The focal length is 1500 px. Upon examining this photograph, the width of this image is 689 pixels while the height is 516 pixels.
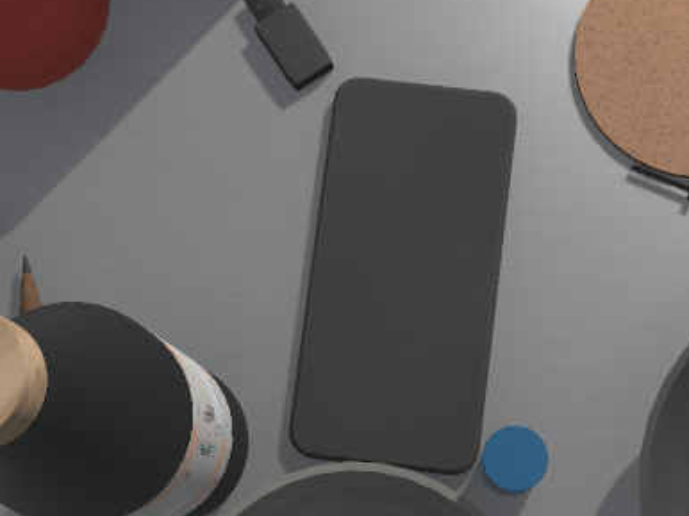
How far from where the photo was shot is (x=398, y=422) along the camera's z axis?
531 mm

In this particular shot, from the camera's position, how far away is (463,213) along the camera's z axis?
544 mm

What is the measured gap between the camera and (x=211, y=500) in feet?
1.685

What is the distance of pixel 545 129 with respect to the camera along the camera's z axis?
1.823ft

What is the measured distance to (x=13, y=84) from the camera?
0.539 metres

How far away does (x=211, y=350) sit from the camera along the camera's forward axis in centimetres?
55.0

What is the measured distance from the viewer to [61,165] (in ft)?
1.859

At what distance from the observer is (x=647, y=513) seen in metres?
0.490
